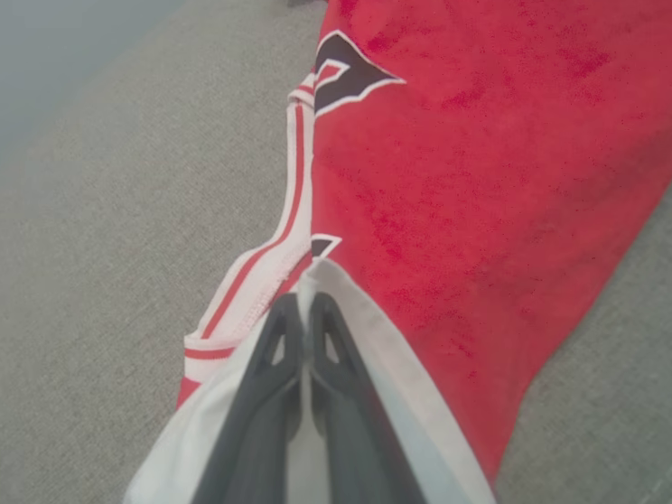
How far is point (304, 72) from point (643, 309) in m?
0.191

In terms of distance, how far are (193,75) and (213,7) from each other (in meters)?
0.087

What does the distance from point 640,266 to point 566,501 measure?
8.1cm

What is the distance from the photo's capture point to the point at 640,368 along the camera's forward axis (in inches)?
5.61

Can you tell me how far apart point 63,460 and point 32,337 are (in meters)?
0.071

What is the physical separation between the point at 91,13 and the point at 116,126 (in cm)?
43.9

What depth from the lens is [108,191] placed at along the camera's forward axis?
0.253 metres

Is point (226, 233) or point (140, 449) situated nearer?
point (140, 449)

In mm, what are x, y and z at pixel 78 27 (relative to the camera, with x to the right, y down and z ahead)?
(-356, -311, 599)

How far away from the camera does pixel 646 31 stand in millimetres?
164

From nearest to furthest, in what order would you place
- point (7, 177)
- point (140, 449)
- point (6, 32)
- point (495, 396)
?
point (495, 396) → point (140, 449) → point (7, 177) → point (6, 32)

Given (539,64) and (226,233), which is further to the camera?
(226,233)

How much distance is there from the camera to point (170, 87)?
0.292 metres

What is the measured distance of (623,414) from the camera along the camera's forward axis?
0.454ft

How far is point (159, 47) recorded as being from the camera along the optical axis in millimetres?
341

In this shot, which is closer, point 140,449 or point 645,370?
point 645,370

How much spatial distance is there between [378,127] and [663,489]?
145 millimetres

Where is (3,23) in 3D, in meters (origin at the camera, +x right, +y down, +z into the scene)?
(-0.427, -0.294, 0.546)

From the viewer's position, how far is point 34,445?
17.9 cm

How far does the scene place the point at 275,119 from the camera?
23.0cm

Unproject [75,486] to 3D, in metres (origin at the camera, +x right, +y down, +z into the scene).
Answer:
(-0.104, 0.094, 0.165)

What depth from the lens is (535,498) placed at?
0.133m

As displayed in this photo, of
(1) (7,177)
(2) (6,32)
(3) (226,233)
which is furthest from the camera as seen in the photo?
(2) (6,32)
